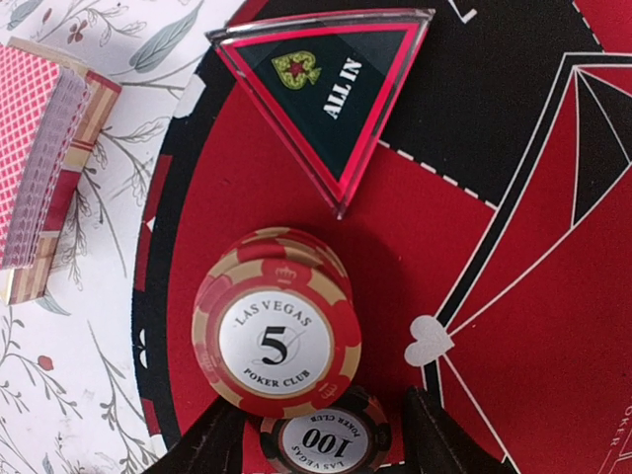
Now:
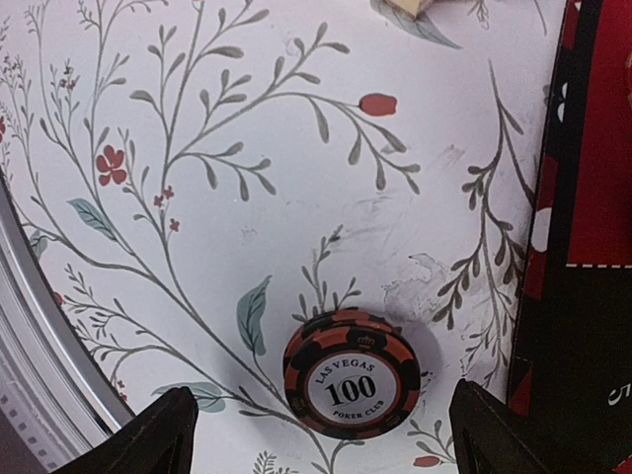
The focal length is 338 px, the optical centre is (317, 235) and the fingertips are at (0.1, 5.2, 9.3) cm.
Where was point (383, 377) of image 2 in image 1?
out of view
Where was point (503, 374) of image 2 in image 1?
out of view
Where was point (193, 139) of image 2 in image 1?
out of view
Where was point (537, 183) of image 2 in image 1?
[147, 415]
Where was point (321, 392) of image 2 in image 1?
out of view
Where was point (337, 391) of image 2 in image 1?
out of view
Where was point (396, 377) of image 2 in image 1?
out of view
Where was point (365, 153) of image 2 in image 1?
[51, 393]
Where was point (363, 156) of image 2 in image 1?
[51, 395]
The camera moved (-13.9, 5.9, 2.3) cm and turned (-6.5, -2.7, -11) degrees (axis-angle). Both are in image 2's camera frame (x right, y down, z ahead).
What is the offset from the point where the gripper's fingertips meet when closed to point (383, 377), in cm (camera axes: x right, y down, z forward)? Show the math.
Same point in image 1: out of view, so can't triangulate
Depth by eye ≈ 8.9 cm
Right of the camera ≈ 1.9 cm
Down from the camera ≈ 4.0 cm
From the fingertips = (right, down, depth) - fingertips = (1.9, 4.0, 8.9) - (0.1, 5.2, 9.3) = (1.8, -1.2, -0.4) cm
Is that point where the fingertips would close? maybe
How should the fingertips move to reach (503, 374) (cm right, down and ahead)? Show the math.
Same point in image 1: out of view, so can't triangulate
Depth by eye ≈ 10.0 cm
Right of the camera ≈ 6.5 cm
Down from the camera ≈ 4.9 cm
From the fingertips = (right, down, depth) - fingertips = (6.5, 4.9, 10.0) - (0.1, 5.2, 9.3) = (6.4, -0.3, 0.7) cm
Is that point where the fingertips would close? no
